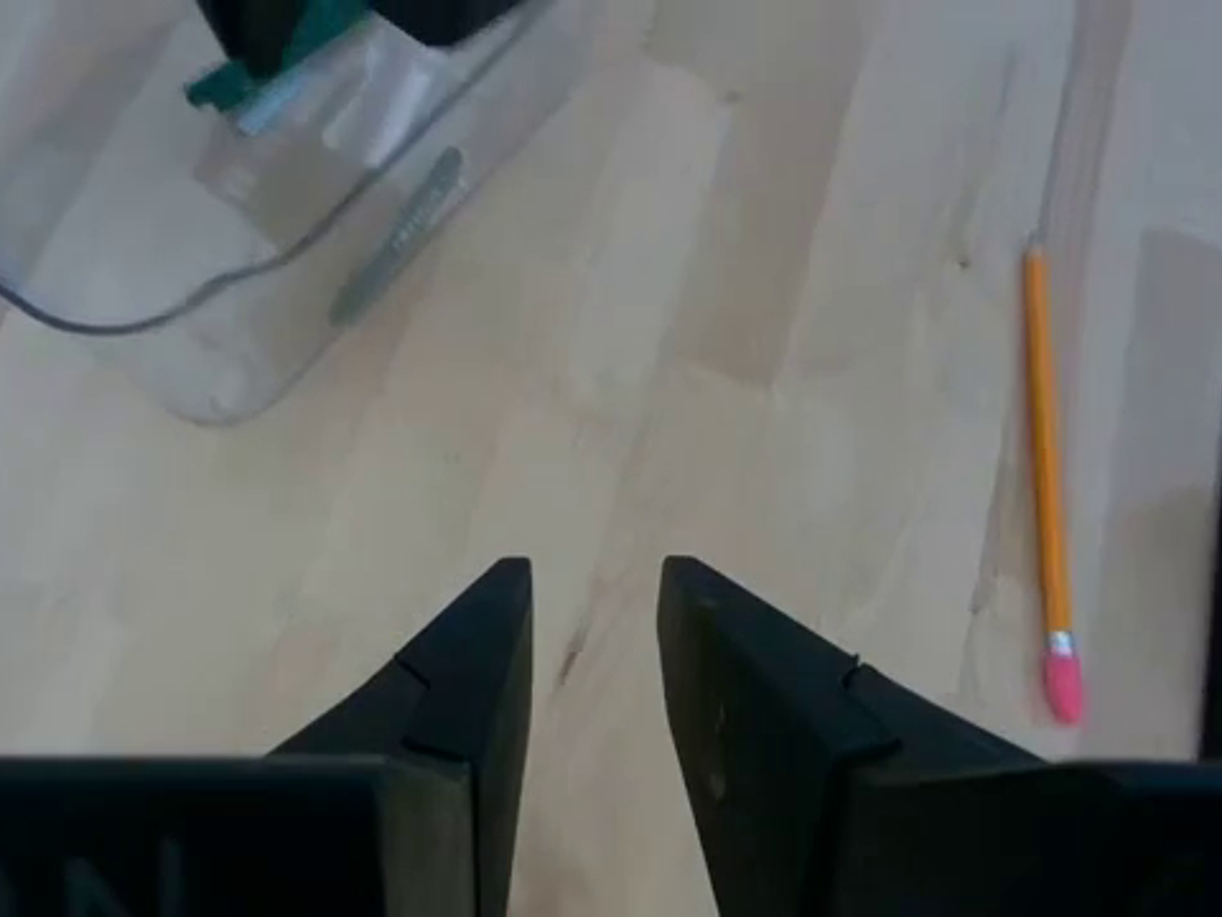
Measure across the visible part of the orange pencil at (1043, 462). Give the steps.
True span ≈ 19.2 cm
Opposite edges: (1026, 254), (1066, 721)
Span in the image = √((1066 - 1026)² + (721 - 254)²) = 469 px
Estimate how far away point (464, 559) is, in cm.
29.5
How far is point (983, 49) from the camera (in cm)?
38.2
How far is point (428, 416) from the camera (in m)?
0.31
